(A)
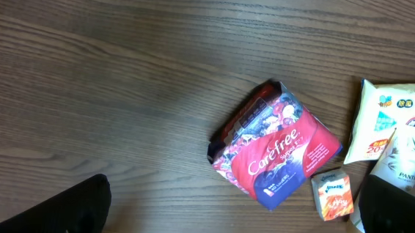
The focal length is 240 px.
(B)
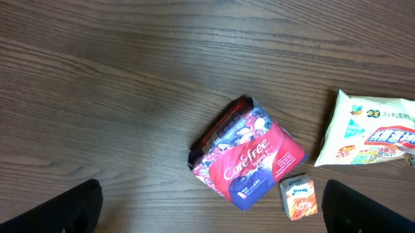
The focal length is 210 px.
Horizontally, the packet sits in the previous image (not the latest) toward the right.
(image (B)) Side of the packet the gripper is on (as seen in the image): left
